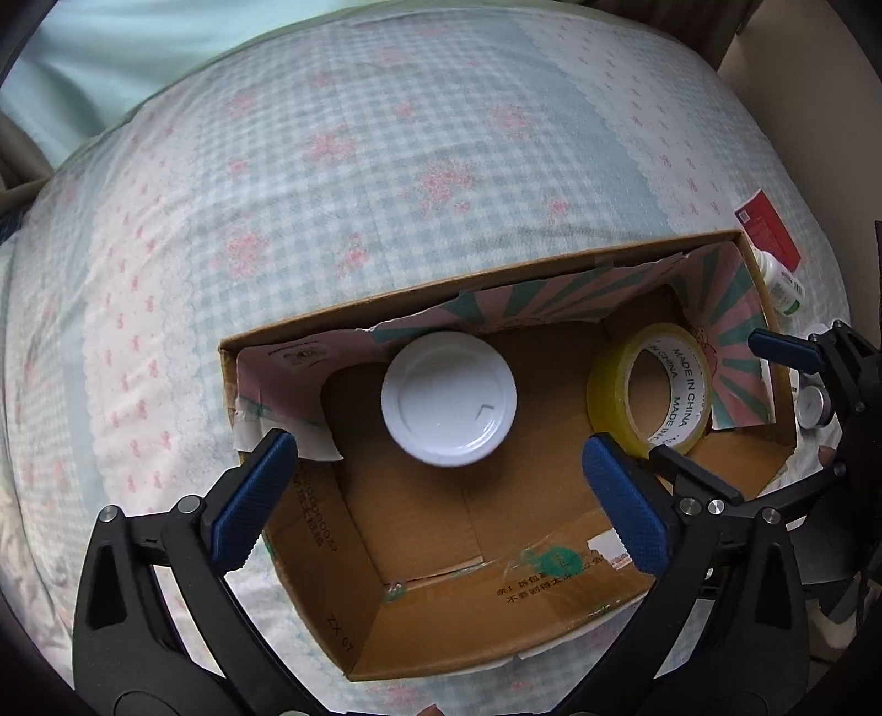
Q: Told to pick the object farther right in the photo, which should the robot choose: the yellow tape roll or the white-lidded green jar?
A: the yellow tape roll
Q: Turning the photo upside down by flipping it top to bottom, on which side would the open cardboard box at (286, 335) appear, right or left?
A: left
Q: Shifting the yellow tape roll which way, left or right in the camera view, would widen the horizontal gap between it and the white-lidded green jar?
A: right
Q: If x were measured leftward from the right edge, which of the open cardboard box at (286, 335) and the image centre would have the higher x, the object or the centre?
A: the object
